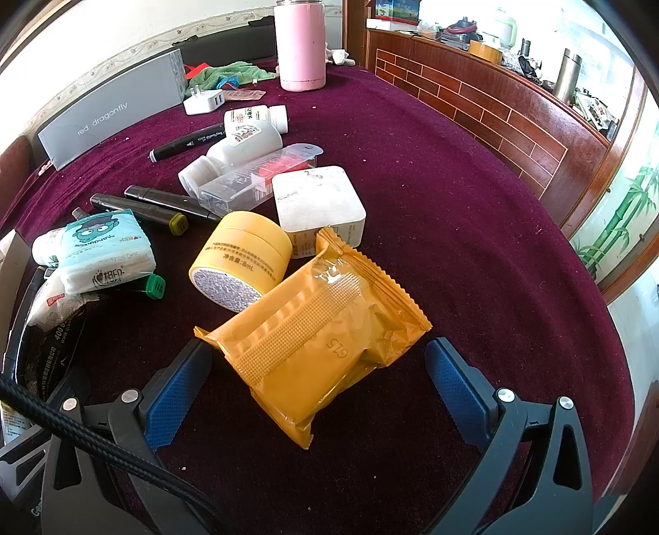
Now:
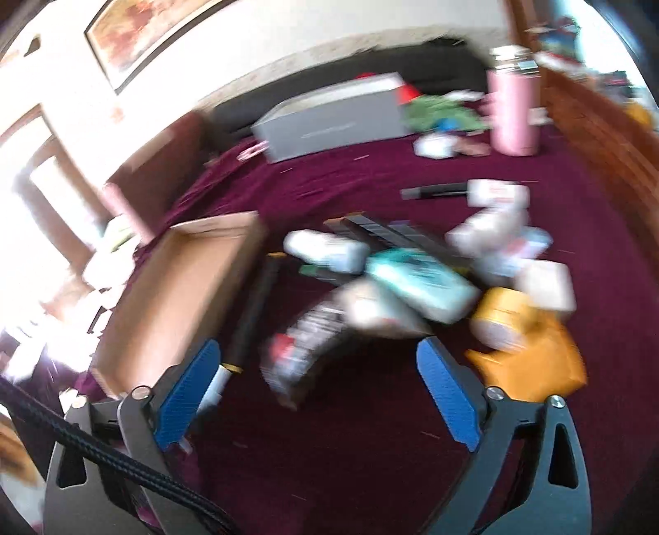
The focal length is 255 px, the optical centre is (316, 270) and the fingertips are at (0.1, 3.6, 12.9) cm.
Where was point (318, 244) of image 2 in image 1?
[45, 241]
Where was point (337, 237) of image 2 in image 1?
[65, 226]
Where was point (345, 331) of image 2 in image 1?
[25, 330]
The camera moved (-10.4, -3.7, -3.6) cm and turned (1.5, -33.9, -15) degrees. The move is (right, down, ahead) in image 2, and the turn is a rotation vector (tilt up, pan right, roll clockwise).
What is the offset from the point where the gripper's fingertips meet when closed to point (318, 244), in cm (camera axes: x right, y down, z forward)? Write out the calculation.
Match in image 1: (45, 241)
Lens distortion: too large to triangulate
Depth by eye ≈ 24.6 cm
Right of the camera = (x − centre x) × depth / focal length = (318 − 316) × 24.6 / 255 = 0.2 cm
Down from the camera = (y − centre y) × depth / focal length = (244 − 270) × 24.6 / 255 = -2.5 cm
From the fingertips = (right, down, depth) − fingertips = (0.2, -2.5, 24.6) − (0.1, 3.6, 12.9) = (0.1, -6.1, 11.7) cm
If I closed now, would that point be between the fingertips? no
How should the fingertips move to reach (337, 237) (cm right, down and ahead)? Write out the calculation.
Match in image 1: (65, 226)
Lens distortion: too large to triangulate
Depth by eye ≈ 25.2 cm
Right of the camera = (x − centre x) × depth / focal length = (337 − 316) × 25.2 / 255 = 2.1 cm
Down from the camera = (y − centre y) × depth / focal length = (237 − 270) × 25.2 / 255 = -3.3 cm
From the fingertips = (right, down, depth) − fingertips = (2.1, -3.3, 25.2) − (0.1, 3.6, 12.9) = (2.0, -6.9, 12.3) cm
If I closed now, would that point be between the fingertips? no
